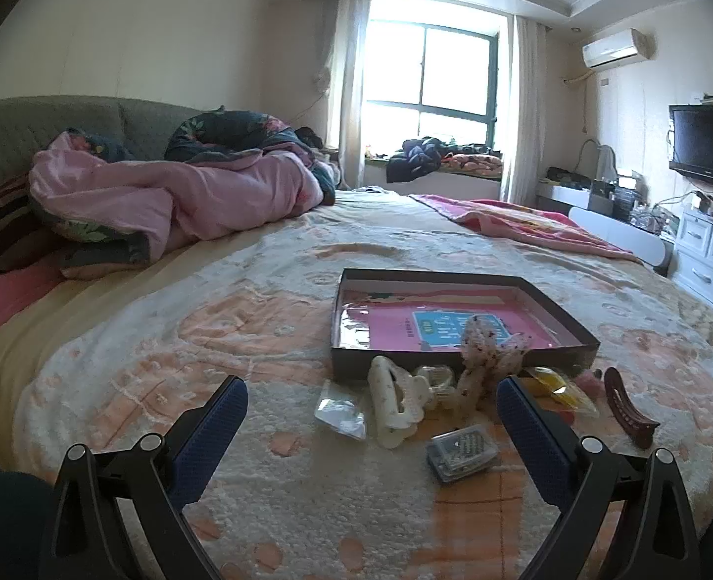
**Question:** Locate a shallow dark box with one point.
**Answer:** (543, 362)

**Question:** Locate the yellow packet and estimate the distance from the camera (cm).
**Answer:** (561, 392), 20.1cm

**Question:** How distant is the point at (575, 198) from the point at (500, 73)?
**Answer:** approx. 181.5cm

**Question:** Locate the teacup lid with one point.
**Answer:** no teacup lid visible

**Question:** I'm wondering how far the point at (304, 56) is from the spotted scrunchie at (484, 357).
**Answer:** approx. 326.5cm

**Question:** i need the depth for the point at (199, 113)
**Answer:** approx. 160.6cm

